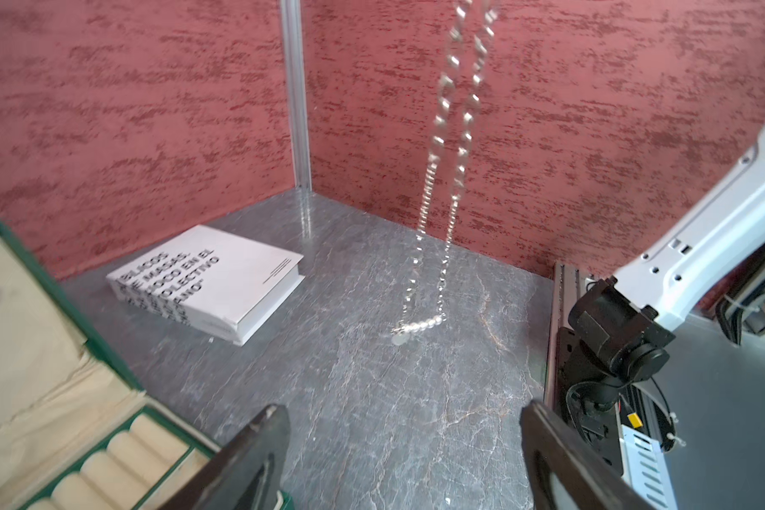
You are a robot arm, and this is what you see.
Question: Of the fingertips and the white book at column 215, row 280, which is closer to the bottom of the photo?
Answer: The fingertips are nearer the bottom of the photo than the white book at column 215, row 280.

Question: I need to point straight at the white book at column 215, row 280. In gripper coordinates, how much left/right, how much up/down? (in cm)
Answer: Move the gripper 27.8 cm left and 13.7 cm down.

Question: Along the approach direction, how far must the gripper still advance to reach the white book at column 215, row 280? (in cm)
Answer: Around 29.8 cm to go.

